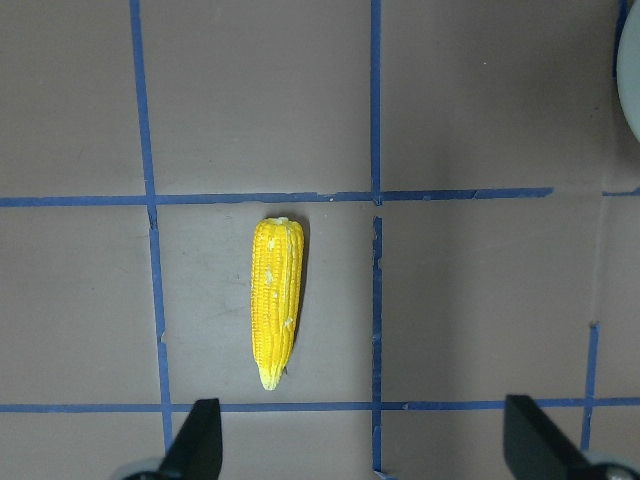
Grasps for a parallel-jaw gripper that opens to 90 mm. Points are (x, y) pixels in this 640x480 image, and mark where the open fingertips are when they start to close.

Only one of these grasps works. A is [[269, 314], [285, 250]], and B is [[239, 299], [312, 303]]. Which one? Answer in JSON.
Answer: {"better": "B", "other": "too_narrow"}

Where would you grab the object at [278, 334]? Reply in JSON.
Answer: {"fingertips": [[244, 301], [307, 304]]}

